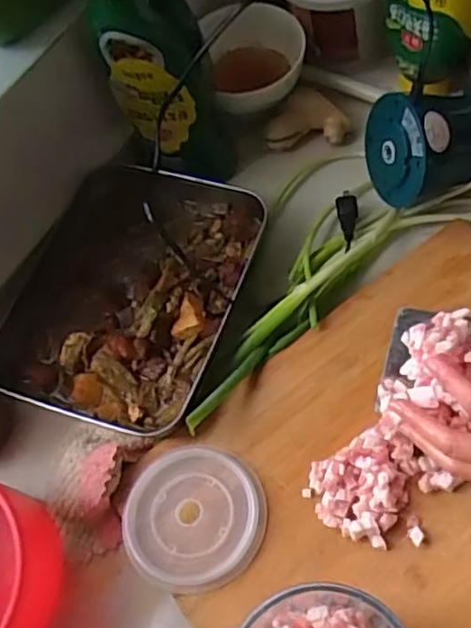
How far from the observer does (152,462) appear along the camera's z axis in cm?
54.8

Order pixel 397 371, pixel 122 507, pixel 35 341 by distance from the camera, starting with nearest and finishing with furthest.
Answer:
1. pixel 397 371
2. pixel 122 507
3. pixel 35 341

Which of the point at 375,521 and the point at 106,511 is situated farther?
the point at 106,511

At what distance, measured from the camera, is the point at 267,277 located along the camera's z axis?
67.2 cm

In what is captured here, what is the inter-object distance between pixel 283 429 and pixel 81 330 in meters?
0.211

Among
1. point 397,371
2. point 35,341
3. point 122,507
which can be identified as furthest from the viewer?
point 35,341

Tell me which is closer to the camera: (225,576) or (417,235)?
(225,576)

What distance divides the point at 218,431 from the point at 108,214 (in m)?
0.266

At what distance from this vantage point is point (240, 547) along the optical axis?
50.2 cm

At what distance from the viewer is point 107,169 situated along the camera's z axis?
68.6cm

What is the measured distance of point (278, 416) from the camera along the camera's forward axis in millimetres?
553

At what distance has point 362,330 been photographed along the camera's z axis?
0.585m

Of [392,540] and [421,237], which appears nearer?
[392,540]

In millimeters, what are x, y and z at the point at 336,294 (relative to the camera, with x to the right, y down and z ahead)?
(94, -17, 605)

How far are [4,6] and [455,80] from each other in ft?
1.451

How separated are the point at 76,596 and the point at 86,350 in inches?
8.28

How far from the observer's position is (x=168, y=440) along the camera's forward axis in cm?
56.1

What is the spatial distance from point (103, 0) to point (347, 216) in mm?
277

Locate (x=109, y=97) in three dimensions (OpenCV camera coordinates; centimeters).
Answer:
(-11.7, -20.3, 64.9)

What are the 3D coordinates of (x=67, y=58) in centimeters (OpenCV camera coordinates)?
(-14.7, -22.5, 61.3)

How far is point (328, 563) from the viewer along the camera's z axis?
1.602 ft

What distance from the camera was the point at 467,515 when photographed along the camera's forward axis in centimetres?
48.6

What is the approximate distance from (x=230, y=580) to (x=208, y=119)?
42.2 centimetres
